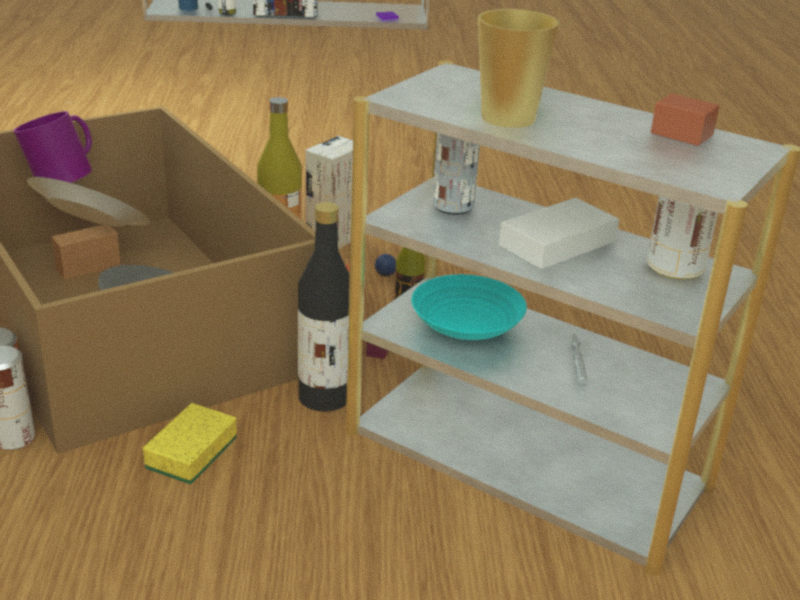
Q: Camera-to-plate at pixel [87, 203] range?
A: 167 centimeters
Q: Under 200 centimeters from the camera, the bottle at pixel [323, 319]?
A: yes
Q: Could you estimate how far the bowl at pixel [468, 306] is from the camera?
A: 140 centimeters
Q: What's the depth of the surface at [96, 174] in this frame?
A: 185 centimeters
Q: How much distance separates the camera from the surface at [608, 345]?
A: 134 centimeters
